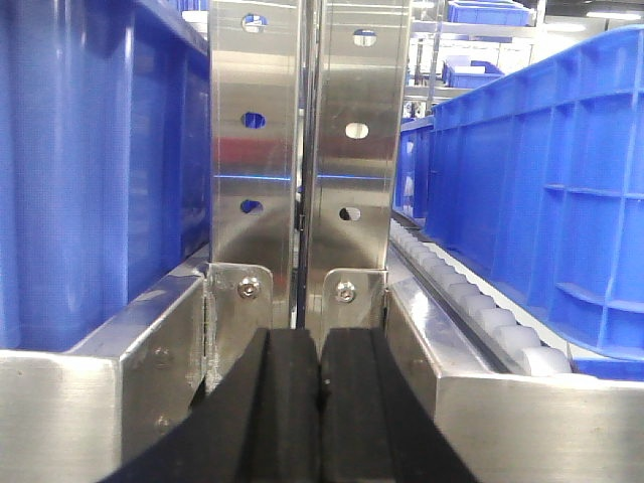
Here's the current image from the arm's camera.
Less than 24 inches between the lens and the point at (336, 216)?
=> Yes.
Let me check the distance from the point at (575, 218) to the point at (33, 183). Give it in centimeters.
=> 27.8 centimeters.
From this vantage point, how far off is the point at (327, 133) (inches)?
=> 10.8 inches.
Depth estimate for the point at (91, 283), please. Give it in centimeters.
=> 24.2 centimeters.
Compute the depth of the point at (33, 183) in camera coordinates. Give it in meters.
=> 0.216 meters.
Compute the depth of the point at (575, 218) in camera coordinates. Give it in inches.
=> 11.2 inches.
